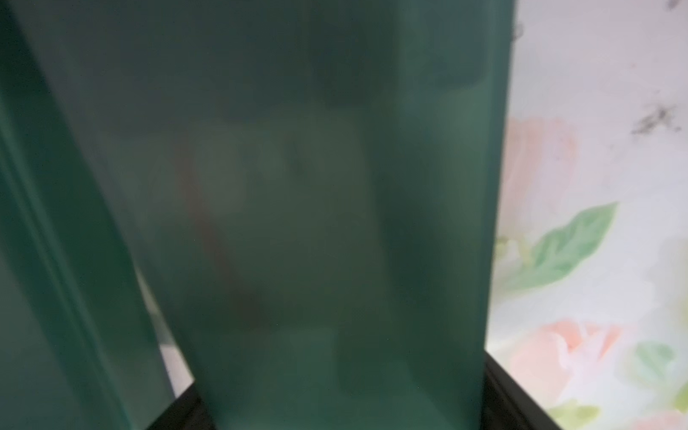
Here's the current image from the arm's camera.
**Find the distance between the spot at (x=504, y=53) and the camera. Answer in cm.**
6.3 cm

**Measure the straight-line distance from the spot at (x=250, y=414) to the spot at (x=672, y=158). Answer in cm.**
12.9 cm

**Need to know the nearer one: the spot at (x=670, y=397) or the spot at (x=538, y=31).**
the spot at (x=538, y=31)

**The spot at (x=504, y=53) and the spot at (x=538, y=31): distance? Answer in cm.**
0.8 cm

